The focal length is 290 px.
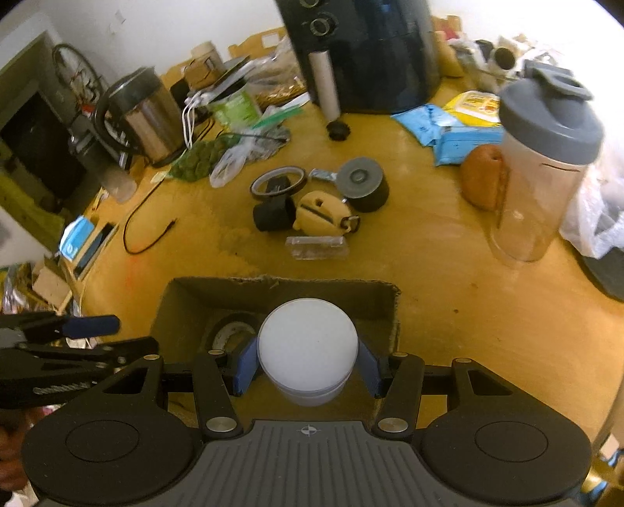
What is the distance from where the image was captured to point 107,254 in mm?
524

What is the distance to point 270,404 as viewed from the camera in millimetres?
257

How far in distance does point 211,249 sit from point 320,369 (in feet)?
1.098

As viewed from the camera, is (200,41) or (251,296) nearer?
(251,296)

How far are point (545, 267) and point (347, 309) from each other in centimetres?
22.3

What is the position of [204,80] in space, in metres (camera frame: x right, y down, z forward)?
(-0.198, -0.359, 0.441)

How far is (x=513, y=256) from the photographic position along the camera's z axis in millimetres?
240

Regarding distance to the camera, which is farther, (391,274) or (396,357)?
(391,274)

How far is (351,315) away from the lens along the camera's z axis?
0.878ft

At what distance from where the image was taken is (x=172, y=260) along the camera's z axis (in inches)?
16.76

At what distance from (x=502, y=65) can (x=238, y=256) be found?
1.425 feet

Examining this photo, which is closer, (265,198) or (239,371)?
(239,371)

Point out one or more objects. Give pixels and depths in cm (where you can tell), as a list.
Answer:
- white bottle [308, 346]: 12.2 cm
- box [280, 296]

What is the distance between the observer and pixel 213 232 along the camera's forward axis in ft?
1.399

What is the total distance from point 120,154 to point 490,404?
86.6cm

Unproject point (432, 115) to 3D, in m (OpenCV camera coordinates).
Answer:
(0.198, -0.250, 0.390)

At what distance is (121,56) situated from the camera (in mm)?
1130

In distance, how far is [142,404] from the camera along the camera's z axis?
5.8 centimetres
